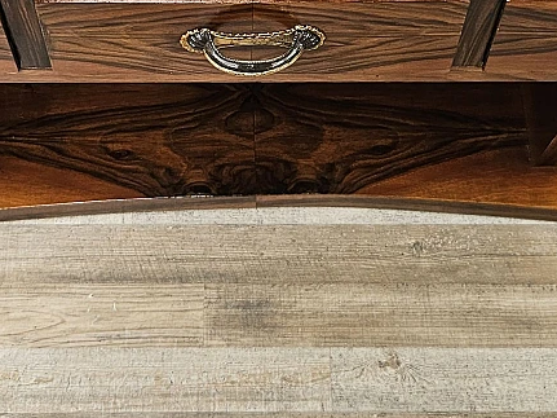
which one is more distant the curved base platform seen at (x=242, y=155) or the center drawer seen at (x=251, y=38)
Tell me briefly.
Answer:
The curved base platform is farther.
